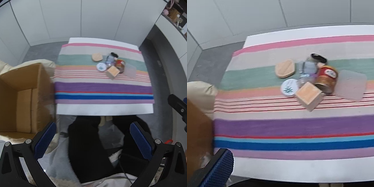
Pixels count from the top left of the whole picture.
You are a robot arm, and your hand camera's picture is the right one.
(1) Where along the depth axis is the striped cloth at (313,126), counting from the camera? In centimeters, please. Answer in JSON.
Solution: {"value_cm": 45.9}
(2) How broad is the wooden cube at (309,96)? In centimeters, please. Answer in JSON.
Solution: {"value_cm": 6.3}
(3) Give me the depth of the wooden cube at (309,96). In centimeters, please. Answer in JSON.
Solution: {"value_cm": 45.4}
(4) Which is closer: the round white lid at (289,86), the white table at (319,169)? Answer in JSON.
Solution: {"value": "white table"}
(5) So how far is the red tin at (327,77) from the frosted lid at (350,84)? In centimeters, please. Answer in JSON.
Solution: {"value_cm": 7.5}
